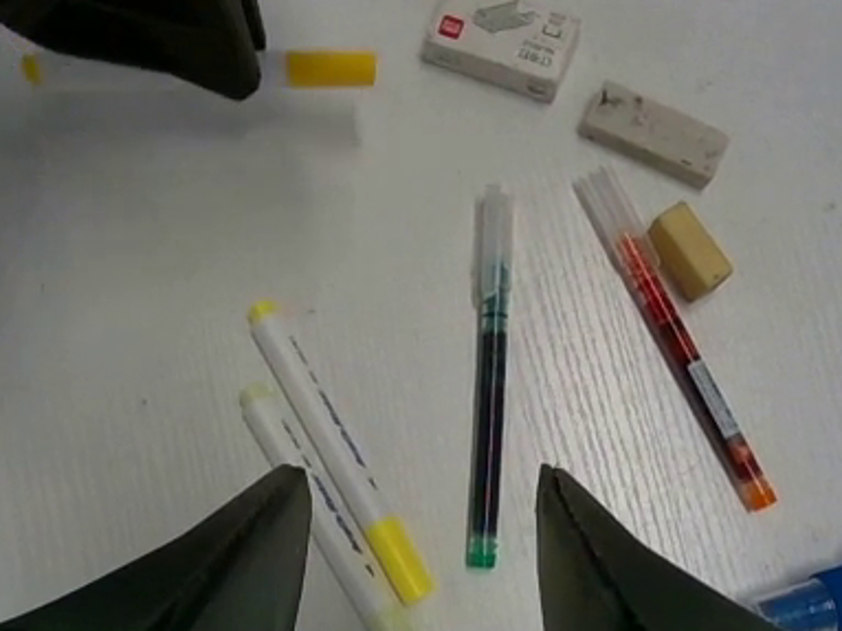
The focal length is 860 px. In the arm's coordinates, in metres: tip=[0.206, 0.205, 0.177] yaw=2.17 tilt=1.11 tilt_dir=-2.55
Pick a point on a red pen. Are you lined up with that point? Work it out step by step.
Red pen: at (601, 194)
Spot straight below the gripper: (426, 541)
Gap right in the image ≈ 0.065 m
Gap up in the image ≈ 0.131 m
Image right, in the arm's axes = (cos(yaw), sin(yaw)) = (cos(2.17), sin(2.17)) = (-0.564, 0.826)
Image up, in the arm's axes = (-sin(yaw), cos(yaw)) = (-0.826, -0.564)
Move = gap right × image right + gap up × image up = 0.065 × (-0.564, 0.826) + 0.131 × (-0.826, -0.564) = (-0.145, -0.020) m
Target = tip + move = (0.206, 0.205) + (-0.145, -0.020) = (0.061, 0.185) m
Distance to move = √((-0.145)² + (-0.020)²) = 0.146 m
Lined up (within 0.02 m)? 0.146 ≥ 0.02, so no
